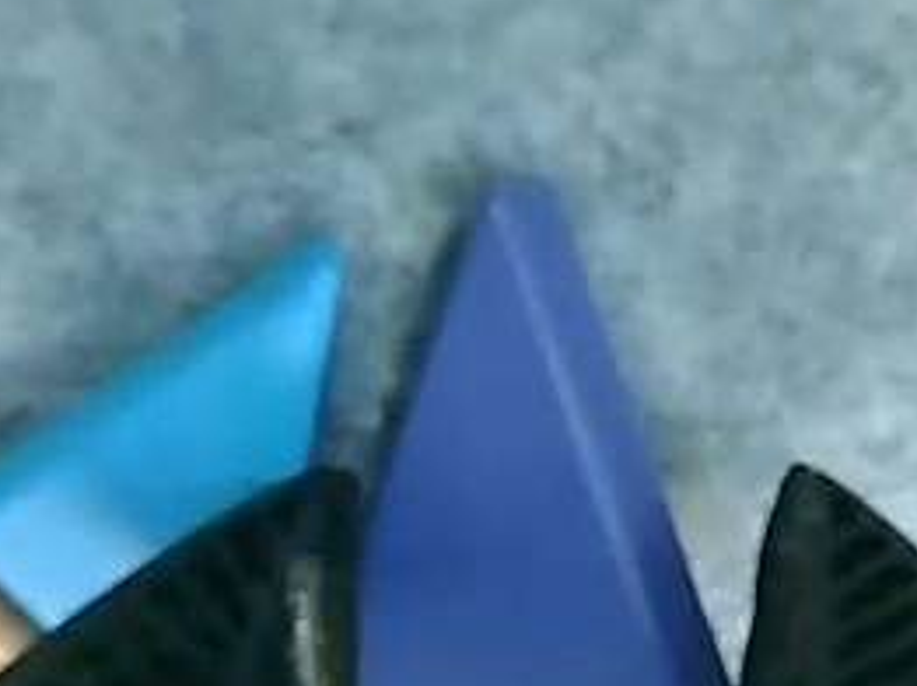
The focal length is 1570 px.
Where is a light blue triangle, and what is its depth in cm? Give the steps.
Location: (134, 467)
Edge pixels: (127, 370), (223, 512)
Size in the image = sqrt((223 - 127)^2 + (512 - 370)^2) = 171 px
Actual size ≈ 1.3 cm
Distance from the camera = focal length * actual size / size in the image = 1570 * 1.3 / 171 = 11.9 cm
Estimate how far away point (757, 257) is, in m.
0.12
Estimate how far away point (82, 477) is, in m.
0.11
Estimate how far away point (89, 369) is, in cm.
12.1
